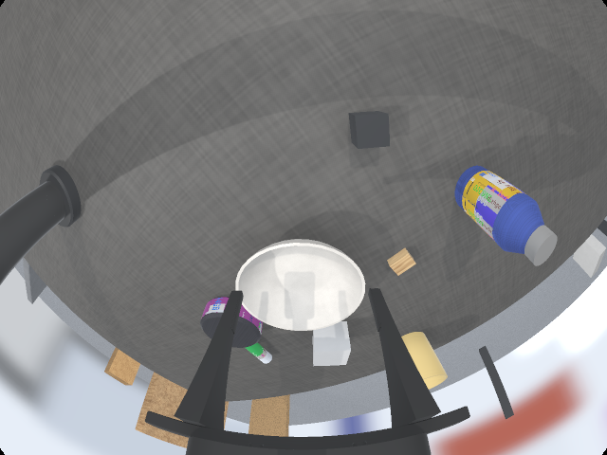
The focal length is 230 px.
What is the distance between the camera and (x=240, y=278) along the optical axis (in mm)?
220

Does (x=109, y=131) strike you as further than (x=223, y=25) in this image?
Yes

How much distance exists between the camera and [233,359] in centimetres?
39.5

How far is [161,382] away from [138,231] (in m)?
1.380

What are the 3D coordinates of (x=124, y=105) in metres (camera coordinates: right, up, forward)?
(-0.175, 0.119, 0.159)

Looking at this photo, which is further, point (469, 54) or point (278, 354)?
point (278, 354)

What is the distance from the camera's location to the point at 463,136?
0.177 m

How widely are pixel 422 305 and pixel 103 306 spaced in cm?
58.8

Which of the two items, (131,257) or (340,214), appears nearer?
(340,214)

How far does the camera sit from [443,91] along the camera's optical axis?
6.18 inches

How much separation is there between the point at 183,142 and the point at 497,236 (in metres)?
0.287

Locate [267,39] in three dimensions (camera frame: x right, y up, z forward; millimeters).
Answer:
(-28, 148, 141)

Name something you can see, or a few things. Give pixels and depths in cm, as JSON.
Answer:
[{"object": "battery", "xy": [260, 353], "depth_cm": 33.9}, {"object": "bottle", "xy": [505, 214], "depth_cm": 13.7}, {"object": "can", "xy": [245, 324], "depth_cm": 26.6}, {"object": "bowl", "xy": [301, 284], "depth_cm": 27.0}, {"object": "cup", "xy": [425, 358], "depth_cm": 28.9}, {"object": "block", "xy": [369, 129], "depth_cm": 15.7}]

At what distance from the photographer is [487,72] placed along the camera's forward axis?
0.139m

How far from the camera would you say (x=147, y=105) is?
0.163 m

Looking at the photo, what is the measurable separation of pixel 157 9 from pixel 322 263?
311 mm

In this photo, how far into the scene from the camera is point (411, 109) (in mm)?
169

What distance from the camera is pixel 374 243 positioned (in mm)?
243
